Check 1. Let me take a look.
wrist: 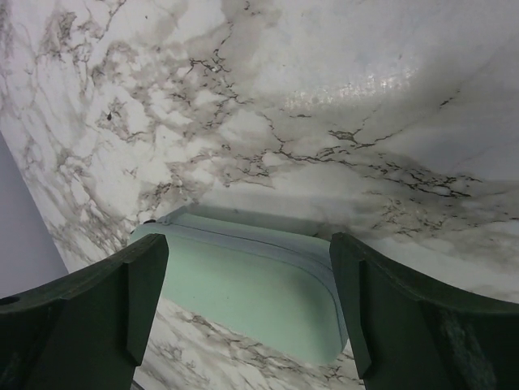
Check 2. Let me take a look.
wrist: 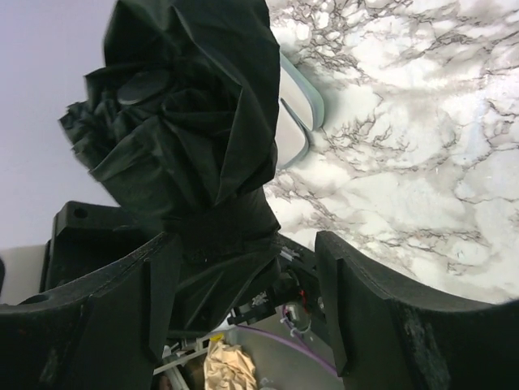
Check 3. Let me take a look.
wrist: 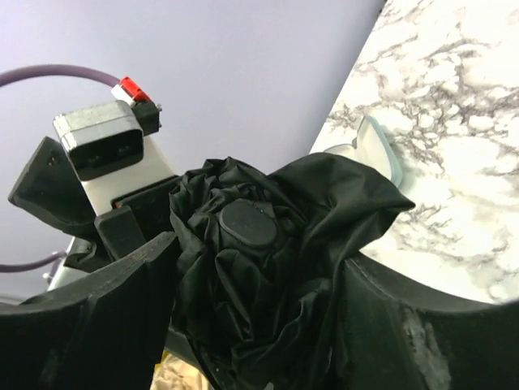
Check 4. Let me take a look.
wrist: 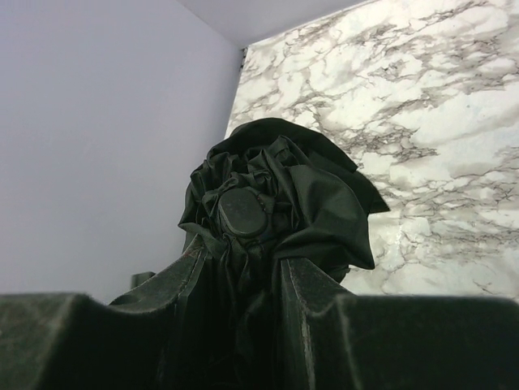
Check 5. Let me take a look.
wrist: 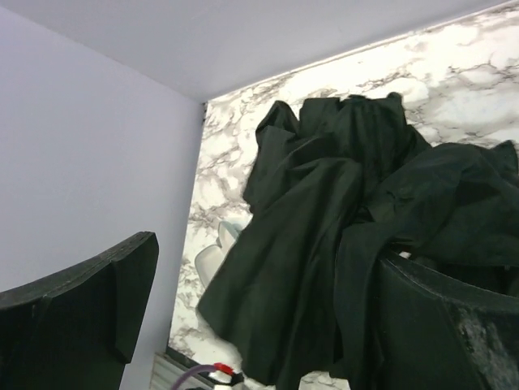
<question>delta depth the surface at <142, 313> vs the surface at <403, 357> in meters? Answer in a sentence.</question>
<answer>The surface at <142, 313> sits 0.044 m further back.</answer>
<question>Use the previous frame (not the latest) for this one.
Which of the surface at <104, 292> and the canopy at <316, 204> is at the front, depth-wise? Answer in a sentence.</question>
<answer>The canopy at <316, 204> sits closer.</answer>
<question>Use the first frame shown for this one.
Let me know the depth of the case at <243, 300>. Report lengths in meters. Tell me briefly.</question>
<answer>Roughly 0.189 m.</answer>
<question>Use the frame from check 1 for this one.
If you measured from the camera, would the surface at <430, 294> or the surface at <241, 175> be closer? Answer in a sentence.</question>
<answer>The surface at <430, 294> sits closer.</answer>
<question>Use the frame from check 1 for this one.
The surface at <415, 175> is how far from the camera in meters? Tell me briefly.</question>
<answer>Estimated at 0.150 m.</answer>
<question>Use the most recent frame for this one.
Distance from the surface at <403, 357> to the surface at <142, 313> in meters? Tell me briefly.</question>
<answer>roughly 0.098 m</answer>
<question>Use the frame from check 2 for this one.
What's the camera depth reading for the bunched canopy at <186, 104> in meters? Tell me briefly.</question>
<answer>Approximately 0.118 m.</answer>
